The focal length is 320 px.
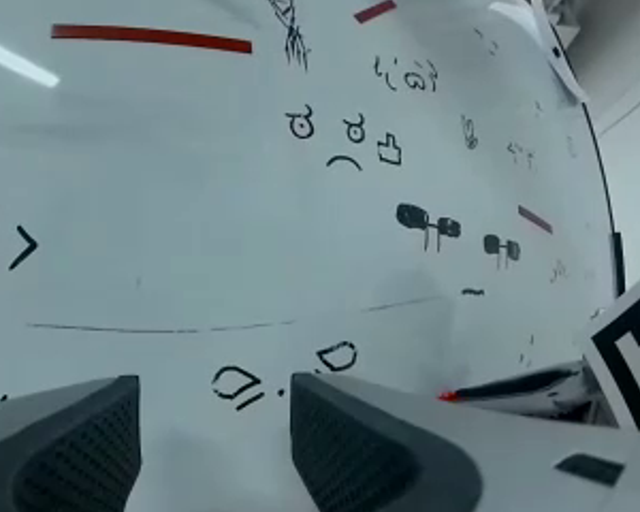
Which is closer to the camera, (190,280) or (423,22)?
(190,280)

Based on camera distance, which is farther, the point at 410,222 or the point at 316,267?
the point at 410,222

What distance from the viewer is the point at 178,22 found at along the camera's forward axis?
6.21 inches

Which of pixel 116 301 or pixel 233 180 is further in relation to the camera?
pixel 233 180

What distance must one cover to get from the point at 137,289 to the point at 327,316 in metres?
0.112

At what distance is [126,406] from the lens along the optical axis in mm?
77

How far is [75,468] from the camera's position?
0.168ft

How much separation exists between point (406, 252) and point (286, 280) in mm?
102

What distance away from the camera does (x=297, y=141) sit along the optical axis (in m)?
0.199

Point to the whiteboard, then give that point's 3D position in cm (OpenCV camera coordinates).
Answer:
(165, 210), at (-7.7, -2.3, 14.8)

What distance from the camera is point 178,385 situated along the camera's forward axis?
14.6 cm

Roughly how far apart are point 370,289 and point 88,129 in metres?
0.196

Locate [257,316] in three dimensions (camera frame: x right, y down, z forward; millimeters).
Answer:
(-33, 34, 173)

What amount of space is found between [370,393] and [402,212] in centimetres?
17.7

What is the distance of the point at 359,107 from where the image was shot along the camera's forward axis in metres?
0.235

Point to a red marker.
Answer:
(506, 387)

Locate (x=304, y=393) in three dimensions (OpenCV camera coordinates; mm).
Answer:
(-3, 41, 96)

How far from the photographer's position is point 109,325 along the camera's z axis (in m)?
0.128

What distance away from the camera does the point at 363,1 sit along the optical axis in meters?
0.262
